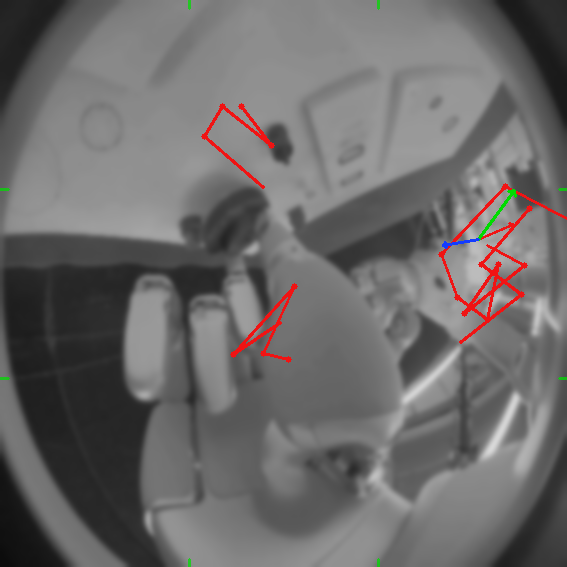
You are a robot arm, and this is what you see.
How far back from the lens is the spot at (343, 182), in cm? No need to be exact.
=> Its depth is about 15 centimetres.
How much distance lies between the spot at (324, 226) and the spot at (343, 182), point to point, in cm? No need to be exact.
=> roughly 15 centimetres
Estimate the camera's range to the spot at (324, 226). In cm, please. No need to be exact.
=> Close to 30 centimetres.
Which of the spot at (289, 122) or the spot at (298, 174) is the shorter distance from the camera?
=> That would be the spot at (289, 122).
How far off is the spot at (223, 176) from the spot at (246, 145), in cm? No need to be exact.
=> The distance is about 3 centimetres.
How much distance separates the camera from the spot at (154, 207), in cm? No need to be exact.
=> It's about 10 centimetres away.
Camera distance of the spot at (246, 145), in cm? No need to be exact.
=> Approximately 9 centimetres.
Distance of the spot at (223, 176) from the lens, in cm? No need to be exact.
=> That's 11 centimetres.
